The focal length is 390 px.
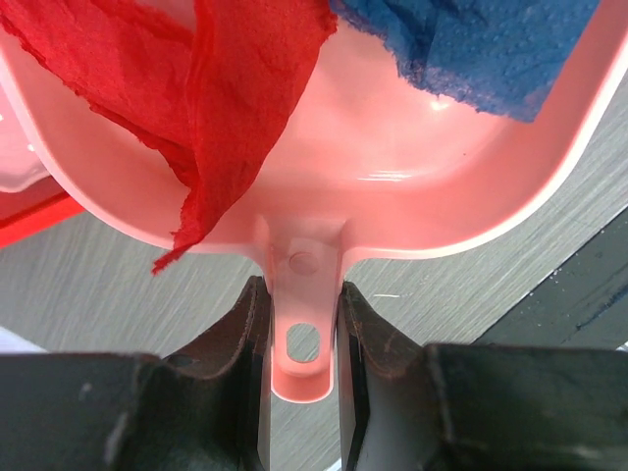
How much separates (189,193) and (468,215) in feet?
0.288

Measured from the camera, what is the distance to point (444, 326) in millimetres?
377

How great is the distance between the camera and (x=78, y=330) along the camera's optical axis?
0.444m

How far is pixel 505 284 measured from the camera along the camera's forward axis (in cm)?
35.0

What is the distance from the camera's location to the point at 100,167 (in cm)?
11.2

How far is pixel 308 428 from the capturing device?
463 millimetres

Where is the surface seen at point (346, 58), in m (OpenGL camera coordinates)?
(0.009, 0.050, -0.108)

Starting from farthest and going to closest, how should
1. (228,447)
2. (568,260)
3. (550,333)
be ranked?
(550,333), (568,260), (228,447)

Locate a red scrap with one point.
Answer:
[227, 88]

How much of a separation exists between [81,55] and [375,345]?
0.101 m

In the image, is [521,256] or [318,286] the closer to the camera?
[318,286]

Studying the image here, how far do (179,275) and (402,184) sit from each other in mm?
315

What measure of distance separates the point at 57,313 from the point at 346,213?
44.8 centimetres

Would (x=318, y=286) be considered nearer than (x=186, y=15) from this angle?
No

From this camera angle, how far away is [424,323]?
37.9 centimetres

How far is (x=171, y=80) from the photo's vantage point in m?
0.109

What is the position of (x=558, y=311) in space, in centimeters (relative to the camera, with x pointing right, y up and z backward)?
(22.5, -6.8, -35.3)

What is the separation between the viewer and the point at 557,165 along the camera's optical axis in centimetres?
9.8
